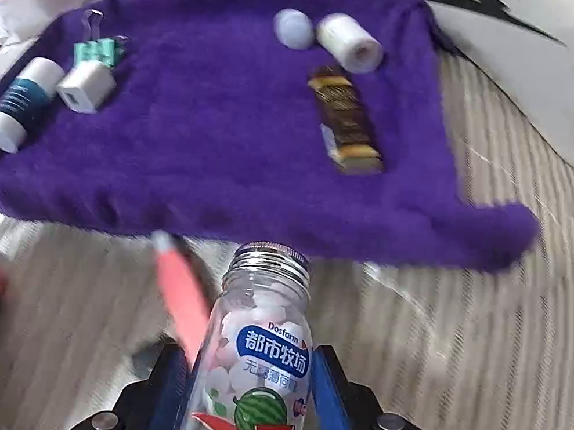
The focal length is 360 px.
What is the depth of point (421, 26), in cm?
16.9
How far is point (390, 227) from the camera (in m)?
0.118
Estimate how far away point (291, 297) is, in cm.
12.3
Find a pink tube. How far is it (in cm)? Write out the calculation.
Location: (183, 304)
Edges: (164, 303), (202, 289)
Size in the image = √((202 - 164)² + (303 - 289)²) = 40 px
Actual size ≈ 1.8 cm
Distance from the camera = focal length × actual size / size in the image = 360 × 1.8 / 40 = 16.2 cm
